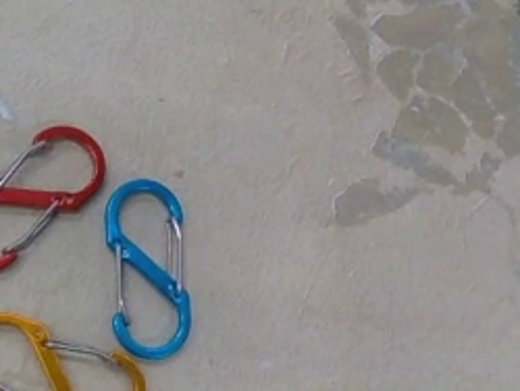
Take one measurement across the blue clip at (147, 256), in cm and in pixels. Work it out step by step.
Physical size ~ 5.1 cm
Edges: (142, 179), (154, 357)
Size in the image = sqrt((154 - 142)**2 + (357 - 179)**2) = 178 px
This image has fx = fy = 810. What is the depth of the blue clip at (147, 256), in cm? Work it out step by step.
Distance from the camera = focal length * physical size / size in the image = 810 * 5.1 / 178 = 23.2 cm
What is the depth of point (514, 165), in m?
0.294
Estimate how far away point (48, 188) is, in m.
0.227
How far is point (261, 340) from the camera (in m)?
0.249
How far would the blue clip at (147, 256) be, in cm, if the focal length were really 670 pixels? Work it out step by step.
Distance from the camera = focal length * physical size / size in the image = 670 * 5.1 / 178 = 19.2 cm
